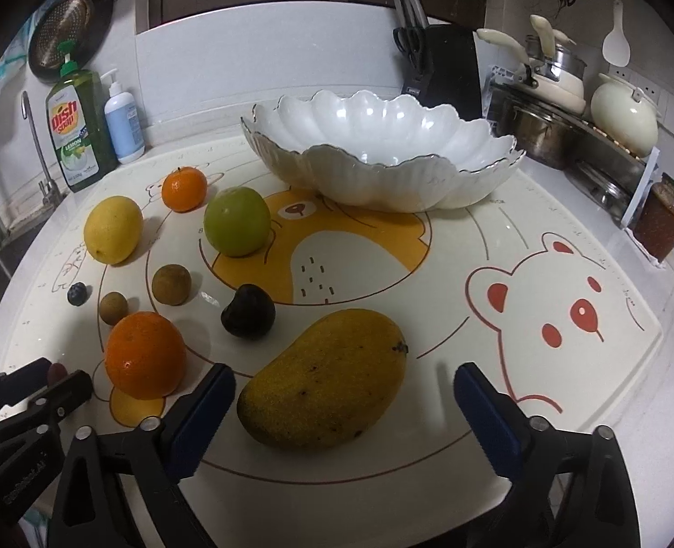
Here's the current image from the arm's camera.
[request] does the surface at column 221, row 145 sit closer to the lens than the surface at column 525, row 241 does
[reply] No.
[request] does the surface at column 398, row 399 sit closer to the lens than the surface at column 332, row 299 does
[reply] Yes.
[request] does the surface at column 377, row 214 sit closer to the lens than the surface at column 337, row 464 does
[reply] No.
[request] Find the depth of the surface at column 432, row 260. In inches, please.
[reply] 8 inches.
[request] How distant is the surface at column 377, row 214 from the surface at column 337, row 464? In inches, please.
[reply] 7 inches.
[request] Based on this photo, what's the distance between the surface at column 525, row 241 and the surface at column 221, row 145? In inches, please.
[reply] 17 inches.
